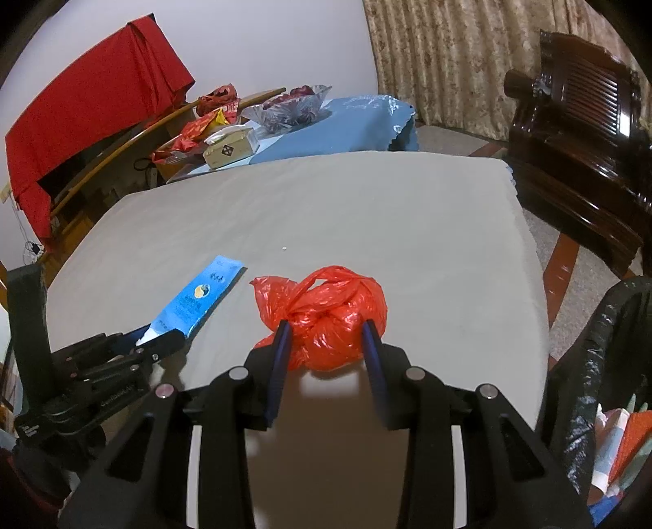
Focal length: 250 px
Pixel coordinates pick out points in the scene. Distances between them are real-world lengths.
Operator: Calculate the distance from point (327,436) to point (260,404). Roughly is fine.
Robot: Best guess: 9 centimetres.
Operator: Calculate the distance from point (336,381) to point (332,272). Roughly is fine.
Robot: Best guess: 7 centimetres.
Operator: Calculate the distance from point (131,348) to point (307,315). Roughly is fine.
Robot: Best guess: 18 centimetres.
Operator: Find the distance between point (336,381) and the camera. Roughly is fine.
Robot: Roughly 16 centimetres.
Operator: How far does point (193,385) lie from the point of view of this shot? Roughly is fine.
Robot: 17 centimetres or so.
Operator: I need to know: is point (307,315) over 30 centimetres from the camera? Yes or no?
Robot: no
